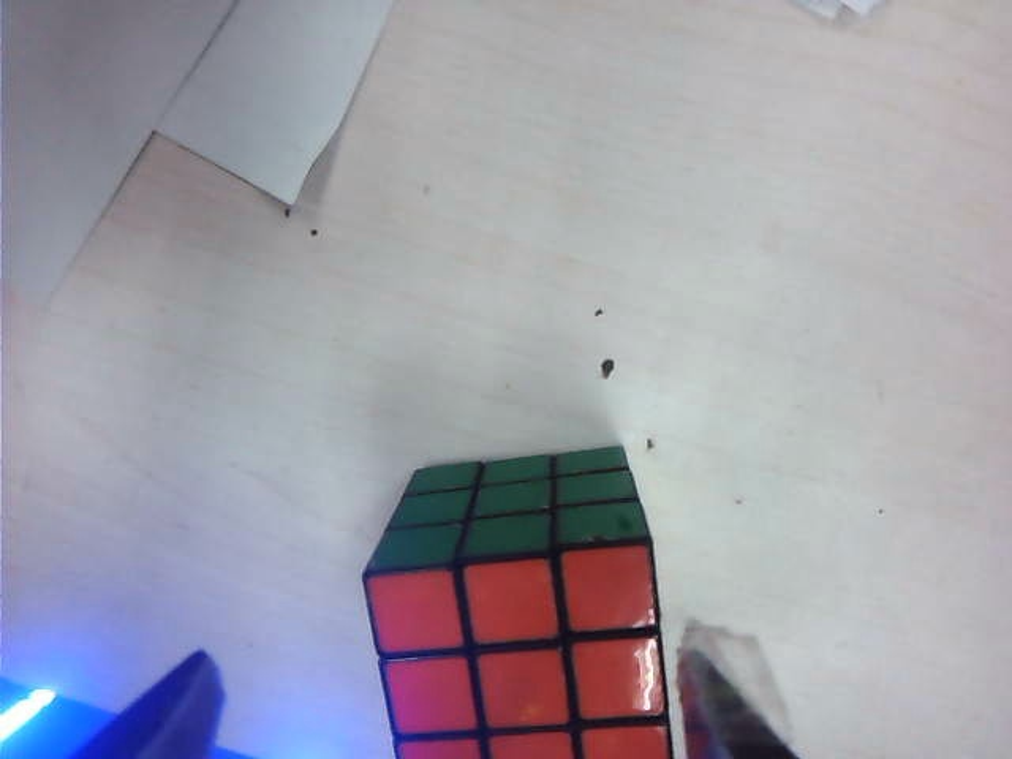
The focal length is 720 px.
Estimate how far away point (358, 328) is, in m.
0.191
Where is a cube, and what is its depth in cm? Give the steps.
Location: (511, 577)
Endpoints: (371, 630), (656, 601)
Apparent size = sqrt((656 - 371)^2 + (630 - 601)^2) = 286 px
Actual size: about 5.7 cm
Depth = focal length * actual size / apparent size = 720 * 5.7 / 286 = 14.3 cm
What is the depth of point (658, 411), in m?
0.190
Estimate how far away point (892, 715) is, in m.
0.206
